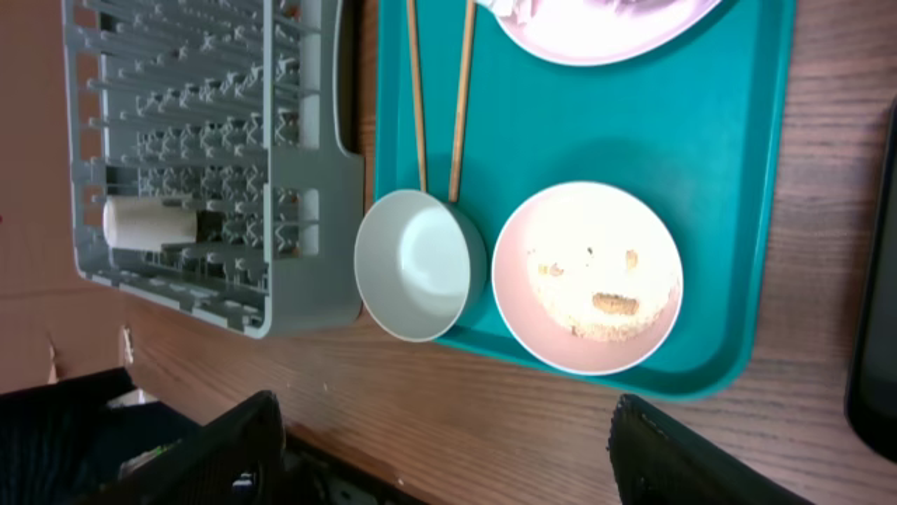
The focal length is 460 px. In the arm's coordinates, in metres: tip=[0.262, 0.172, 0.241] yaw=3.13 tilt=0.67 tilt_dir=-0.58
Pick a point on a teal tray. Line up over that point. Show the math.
Teal tray: at (659, 125)
Where the gripper would land: (652, 280)
Offset right in the image ≈ -0.002 m
Offset up in the image ≈ 0.100 m
Image right, in the arm's axes = (cos(yaw), sin(yaw)) = (cos(3.13), sin(3.13)) = (-1.000, 0.012)
Image up, in the arm's axes = (-sin(yaw), cos(yaw)) = (-0.012, -1.000)
Move = offset right × image right + offset up × image up = -0.002 × (-1.000, 0.012) + 0.100 × (-0.012, -1.000) = (0.001, -0.100) m
Target = tip + move = (0.262, 0.172) + (0.001, -0.100) = (0.263, 0.072) m
Length of the move = √(0.001² + (-0.100)²) = 0.100 m
Lined up to begin with (within 0.02 m)? 0.100 ≥ 0.02, so no
